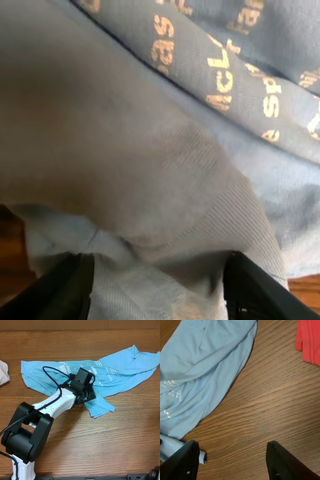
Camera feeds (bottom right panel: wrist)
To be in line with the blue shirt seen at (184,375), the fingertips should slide 0.111 m to the left.
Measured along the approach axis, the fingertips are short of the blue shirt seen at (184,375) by 0.278 m.
